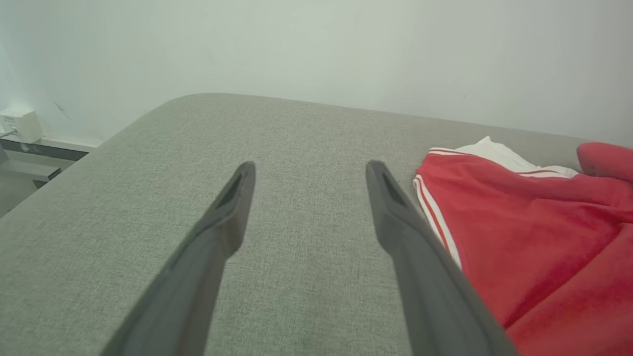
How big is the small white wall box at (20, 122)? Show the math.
Real size ≈ 10.8 cm
Edges: (13, 108), (31, 143)
Size in the image = sqrt((31 - 13)^2 + (143 - 108)^2) = 39 px
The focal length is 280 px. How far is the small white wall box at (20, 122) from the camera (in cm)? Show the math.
Distance = focal length * real size / size in the image = 280 * 10.8 / 39 = 77.5 cm
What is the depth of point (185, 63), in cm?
64.6
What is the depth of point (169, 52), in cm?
63.6
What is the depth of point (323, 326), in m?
0.182
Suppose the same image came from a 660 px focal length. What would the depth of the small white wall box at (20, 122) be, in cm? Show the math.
Distance = focal length * real size / size in the image = 660 * 10.8 / 39 = 182.8 cm
